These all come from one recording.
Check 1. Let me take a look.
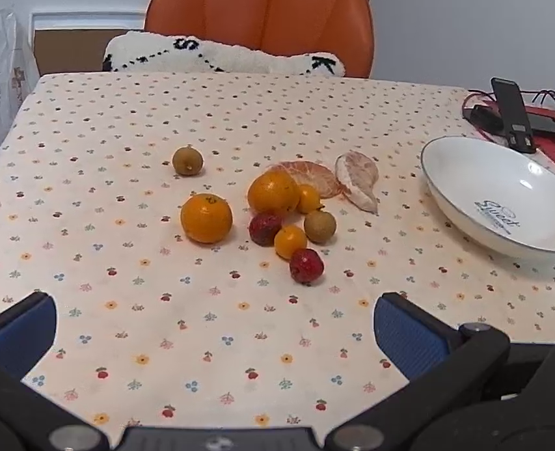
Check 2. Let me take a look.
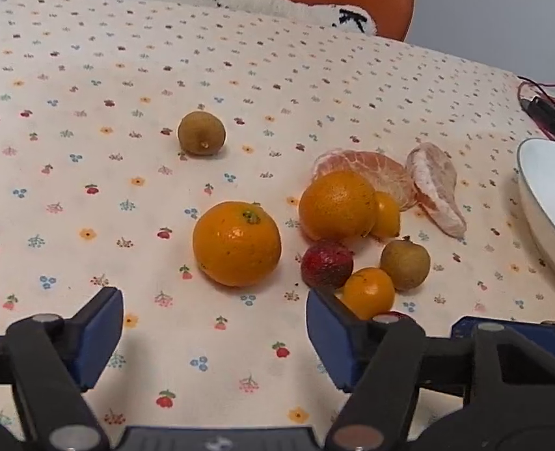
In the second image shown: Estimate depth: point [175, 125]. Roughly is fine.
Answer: About 30 cm
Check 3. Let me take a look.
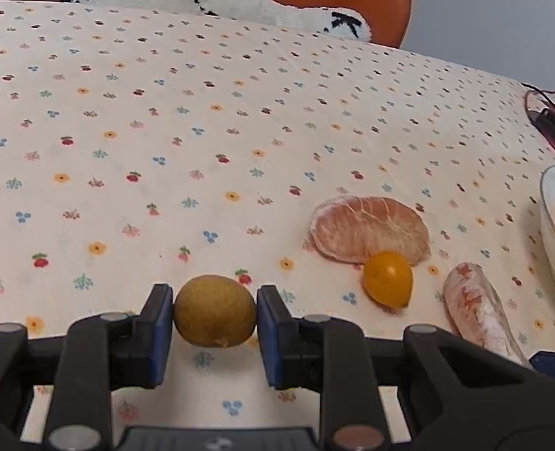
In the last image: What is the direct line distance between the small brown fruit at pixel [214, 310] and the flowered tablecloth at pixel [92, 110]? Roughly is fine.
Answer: About 18 cm
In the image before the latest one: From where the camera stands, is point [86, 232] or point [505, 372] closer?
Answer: Point [505, 372]
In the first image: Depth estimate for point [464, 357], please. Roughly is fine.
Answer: About 9 cm
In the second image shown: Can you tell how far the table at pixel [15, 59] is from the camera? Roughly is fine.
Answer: About 30 cm
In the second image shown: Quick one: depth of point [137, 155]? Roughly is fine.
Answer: About 27 cm
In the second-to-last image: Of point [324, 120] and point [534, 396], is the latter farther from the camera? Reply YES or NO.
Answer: NO
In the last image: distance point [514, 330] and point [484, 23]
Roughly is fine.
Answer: About 125 cm
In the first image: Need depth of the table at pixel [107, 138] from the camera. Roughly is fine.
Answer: About 47 cm
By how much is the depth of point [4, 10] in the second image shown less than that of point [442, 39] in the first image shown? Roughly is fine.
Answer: 116 cm
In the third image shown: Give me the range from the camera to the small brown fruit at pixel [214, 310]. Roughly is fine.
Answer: About 15 cm
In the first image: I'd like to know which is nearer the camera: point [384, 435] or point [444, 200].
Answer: Point [384, 435]
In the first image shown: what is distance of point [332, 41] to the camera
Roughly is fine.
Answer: About 94 cm
